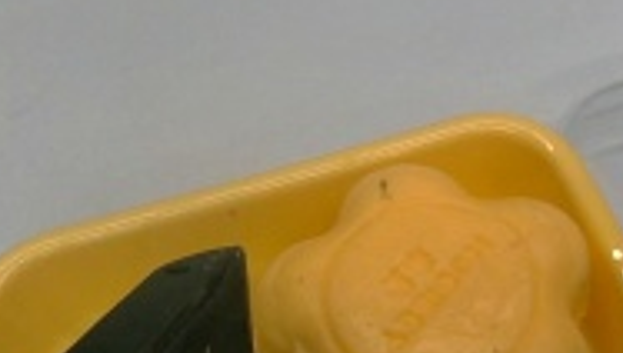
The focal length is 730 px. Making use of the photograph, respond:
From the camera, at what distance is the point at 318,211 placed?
0.235 metres

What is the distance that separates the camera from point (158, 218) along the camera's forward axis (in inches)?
9.28

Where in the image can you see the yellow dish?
(111, 268)

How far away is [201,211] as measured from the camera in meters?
0.235

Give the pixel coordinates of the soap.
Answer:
[434, 308]

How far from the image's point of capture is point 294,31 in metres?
0.342
